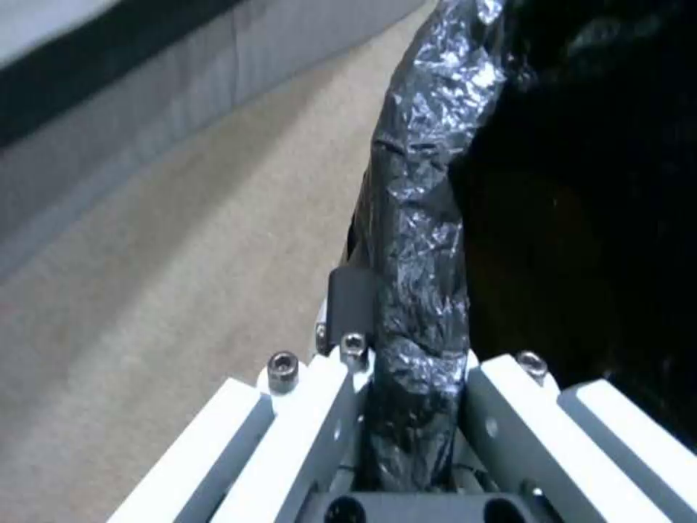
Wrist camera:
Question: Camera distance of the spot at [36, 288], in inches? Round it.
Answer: Depth: 17 in.

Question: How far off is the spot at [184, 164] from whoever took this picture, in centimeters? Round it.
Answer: 59 cm from the camera.

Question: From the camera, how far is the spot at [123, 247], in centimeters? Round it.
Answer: Looks like 49 cm.

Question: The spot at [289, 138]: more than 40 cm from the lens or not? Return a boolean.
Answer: true

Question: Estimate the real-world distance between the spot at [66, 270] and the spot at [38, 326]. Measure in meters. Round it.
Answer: Close to 0.06 m.

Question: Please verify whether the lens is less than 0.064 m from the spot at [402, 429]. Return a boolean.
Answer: false

